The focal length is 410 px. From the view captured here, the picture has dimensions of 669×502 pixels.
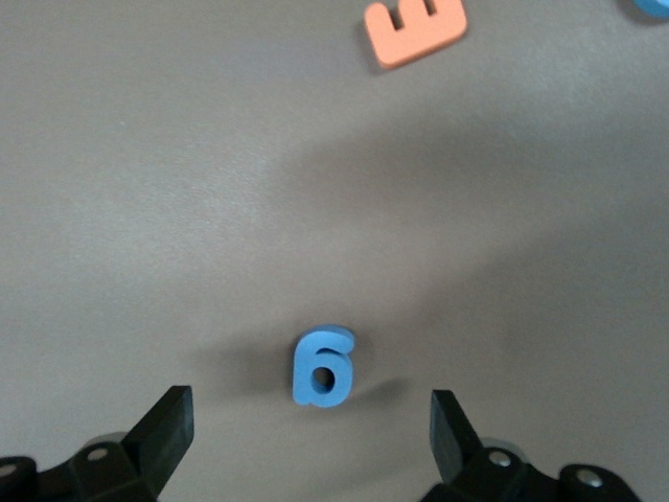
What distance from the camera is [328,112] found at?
151 millimetres

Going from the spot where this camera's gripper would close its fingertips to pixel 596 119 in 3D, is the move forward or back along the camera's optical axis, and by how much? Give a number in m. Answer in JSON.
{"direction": "back", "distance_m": 0.019}

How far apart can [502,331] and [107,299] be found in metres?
0.164

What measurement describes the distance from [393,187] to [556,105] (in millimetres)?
65

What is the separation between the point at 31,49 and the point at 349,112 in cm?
12.4

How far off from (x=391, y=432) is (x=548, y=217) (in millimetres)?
109

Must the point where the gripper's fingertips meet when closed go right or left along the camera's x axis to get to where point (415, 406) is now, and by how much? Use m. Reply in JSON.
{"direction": "right", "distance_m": 0.043}

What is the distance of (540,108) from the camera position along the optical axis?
146mm

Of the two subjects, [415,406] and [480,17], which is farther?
[415,406]

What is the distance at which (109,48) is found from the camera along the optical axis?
0.152m

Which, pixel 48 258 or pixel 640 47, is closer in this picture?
pixel 640 47

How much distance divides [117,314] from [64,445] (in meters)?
0.071

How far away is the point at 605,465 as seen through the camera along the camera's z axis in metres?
0.169

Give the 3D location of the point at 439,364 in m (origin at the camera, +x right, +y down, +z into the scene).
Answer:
(0.042, 0.045, 0.166)

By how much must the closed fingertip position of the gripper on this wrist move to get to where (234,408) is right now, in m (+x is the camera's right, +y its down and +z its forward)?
(-0.035, 0.004, 0.012)

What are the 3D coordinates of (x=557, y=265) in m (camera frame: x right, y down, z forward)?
(0.085, 0.004, 0.155)

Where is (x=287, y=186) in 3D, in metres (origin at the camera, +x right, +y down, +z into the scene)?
(-0.019, -0.027, 0.157)

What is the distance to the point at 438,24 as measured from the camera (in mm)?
137

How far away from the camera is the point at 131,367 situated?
17.6 centimetres

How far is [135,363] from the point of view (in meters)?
0.175

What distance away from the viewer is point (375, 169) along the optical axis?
6.05 inches

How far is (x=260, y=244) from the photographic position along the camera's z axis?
16.2 centimetres

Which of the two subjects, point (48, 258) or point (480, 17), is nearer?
point (480, 17)

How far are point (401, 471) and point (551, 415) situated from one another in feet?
0.220

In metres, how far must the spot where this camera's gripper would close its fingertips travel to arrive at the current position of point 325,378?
0.013
